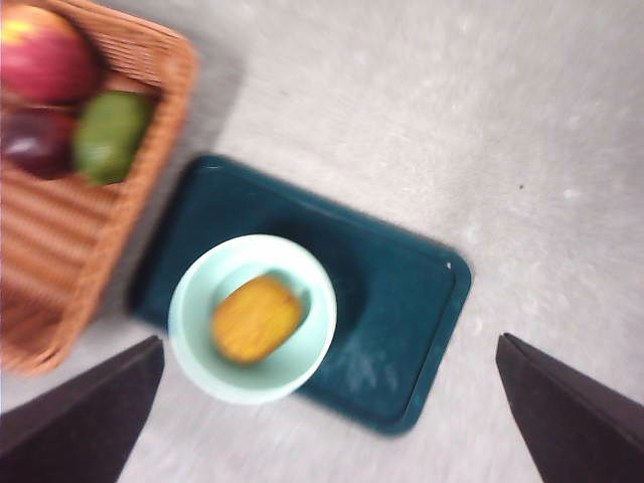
On a crowded shelf, which would be easier to squeeze into a gap, the brownish-orange fruit or the teal bowl at x=192, y=313?
the brownish-orange fruit
If the arm's fingers were set just wide enough for the teal bowl at x=192, y=313, would they be too narrow for the brownish-orange fruit?
no
If the camera had to dodge the teal bowl at x=192, y=313, which way should it dodge, right or left?
right
